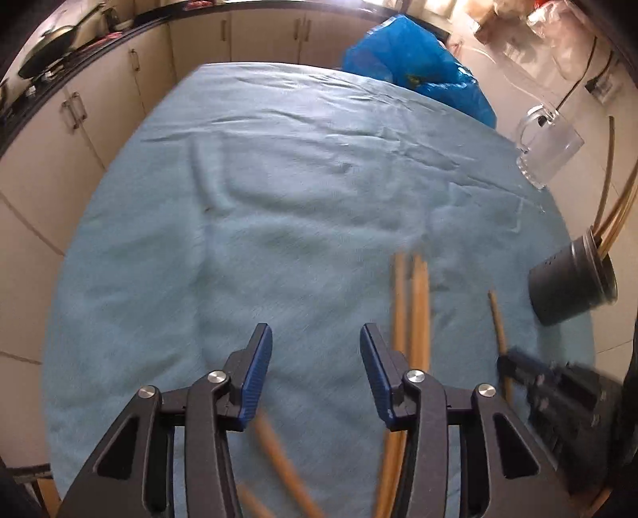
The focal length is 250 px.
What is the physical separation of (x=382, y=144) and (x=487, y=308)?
7.76 inches

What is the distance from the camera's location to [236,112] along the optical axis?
0.22m

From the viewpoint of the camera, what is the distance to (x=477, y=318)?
0.559 ft

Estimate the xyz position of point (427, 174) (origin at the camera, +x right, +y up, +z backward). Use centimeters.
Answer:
(11.9, 9.9, -23.0)

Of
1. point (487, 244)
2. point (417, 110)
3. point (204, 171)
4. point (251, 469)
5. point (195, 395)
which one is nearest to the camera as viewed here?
point (195, 395)

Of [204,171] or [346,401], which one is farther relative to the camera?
[204,171]

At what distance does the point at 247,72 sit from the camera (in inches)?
10.85

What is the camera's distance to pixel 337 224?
7.14 inches

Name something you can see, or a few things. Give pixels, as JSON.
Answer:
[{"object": "glass mug", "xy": [546, 144]}]

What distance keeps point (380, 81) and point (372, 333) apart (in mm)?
414

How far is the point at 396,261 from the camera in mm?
177

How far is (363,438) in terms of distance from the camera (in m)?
0.12

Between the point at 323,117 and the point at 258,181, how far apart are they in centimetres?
12.5

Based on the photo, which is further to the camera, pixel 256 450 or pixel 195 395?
pixel 256 450

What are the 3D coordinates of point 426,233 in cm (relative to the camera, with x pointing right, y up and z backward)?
(9.4, 2.8, -19.4)

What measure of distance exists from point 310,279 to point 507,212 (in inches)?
10.66

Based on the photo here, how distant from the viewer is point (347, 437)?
0.12m

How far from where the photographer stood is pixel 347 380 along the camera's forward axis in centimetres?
13.8
